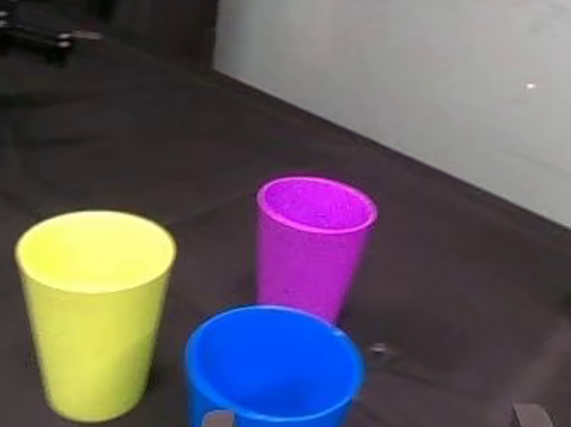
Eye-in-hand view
How wide do my fingers need to spread to hold the yellow-green cup located at <94, 265>?
(A) 5.5 centimeters
(B) 2.9 centimeters
Answer:
A
Measure the straight-line distance from the purple cup located at <293, 265> to the yellow-green cup located at <94, 265>.
(A) 9.8 centimeters
(B) 17.7 centimeters
Answer:
A
Between the blue cup located at <281, 368> and the purple cup located at <293, 265>, which is at greater depth?
(A) the purple cup
(B) the blue cup
Answer:
A
Could you tell me how long the yellow-green cup located at <94, 265> is in the real world?
(A) 9.4 centimeters
(B) 5.6 centimeters
Answer:
A
